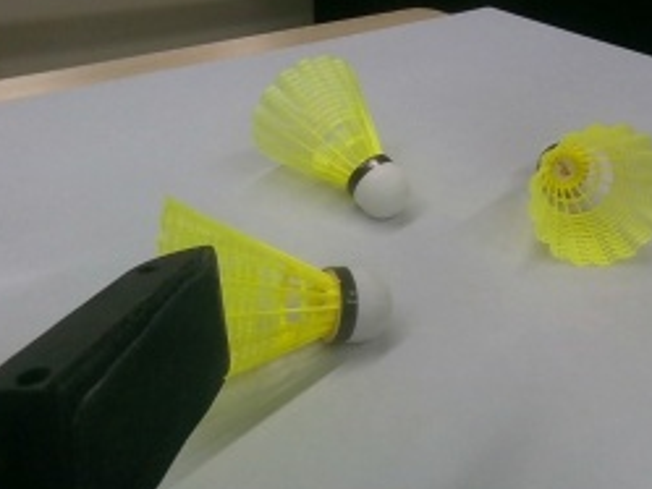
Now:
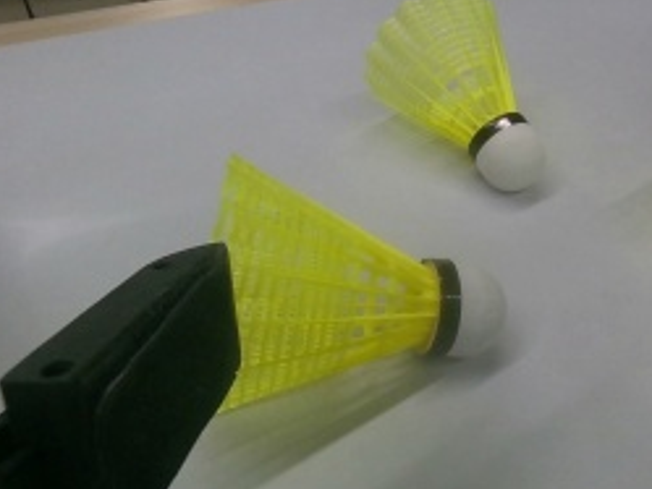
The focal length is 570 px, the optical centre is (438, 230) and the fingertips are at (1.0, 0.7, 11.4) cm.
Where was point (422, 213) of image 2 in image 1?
[314, 241]
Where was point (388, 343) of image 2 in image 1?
[303, 333]
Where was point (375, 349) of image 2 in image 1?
[294, 338]
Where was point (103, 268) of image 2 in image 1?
[28, 316]
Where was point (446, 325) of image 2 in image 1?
[347, 316]
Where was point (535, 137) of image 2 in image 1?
[400, 172]
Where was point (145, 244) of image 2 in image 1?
[68, 291]
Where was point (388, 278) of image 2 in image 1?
[299, 282]
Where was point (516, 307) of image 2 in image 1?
[399, 300]
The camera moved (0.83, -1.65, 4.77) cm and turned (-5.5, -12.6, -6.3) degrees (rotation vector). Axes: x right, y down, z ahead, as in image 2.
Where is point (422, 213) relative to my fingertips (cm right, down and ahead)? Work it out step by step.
Match in image 1: (314, 241)
Lens distortion: small
Without the rotation = (314, 241) rotated by (5.5, 12.6, 6.3) degrees = (443, 180)
Shift in y = 180 - 213 = -33 px
Pixels from centre = 180 - 230 = -50 px
Depth = (focal length · move down - pixels from centre · move ahead) / shift = (570 · (-1.65) - (-50) · 4.77) / (-33) = (-940.5 - (-238.5)) / (-33) = -702 / (-33) = 21.3 cm
Right of the camera = (x - centre x) · depth / focal length = (422 - 438) · 21.3 / 570 = -0.6 cm
Down from the camera = (y - centre y) · depth / focal length = (213 - 230) · 21.3 / 570 = -0.6 cm
Offset = (right, down, depth) - fingertips = (-0.6, -0.6, 21.3) - (1.0, 0.7, 11.4) = (-1.6, -1.3, 9.9) cm
If I closed now, would that point be between the fingertips? no
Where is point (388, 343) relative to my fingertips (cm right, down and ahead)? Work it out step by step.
Match in image 1: (303, 333)
Lens distortion: small
Without the rotation = (303, 333) rotated by (5.5, 12.6, 6.3) degrees = (424, 267)
Shift in y = 267 - 343 = -76 px
Pixels from centre = 267 - 230 = 37 px
Depth = (focal length · move down - pixels from centre · move ahead) / shift = (570 · (-1.65) - 37 · 4.77) / (-76) = (-940.5 - 176.49) / (-76) = -1116.99 / (-76) = 14.7 cm
Right of the camera = (x - centre x) · depth / focal length = (388 - 438) · 14.7 / 570 = -1.3 cm
Down from the camera = (y - centre y) · depth / focal length = (343 - 230) · 14.7 / 570 = 2.9 cm
Offset = (right, down, depth) - fingertips = (-1.3, 2.9, 14.7) - (1.0, 0.7, 11.4) = (-2.3, 2.2, 3.3) cm
If I closed now, would that point be between the fingertips? no
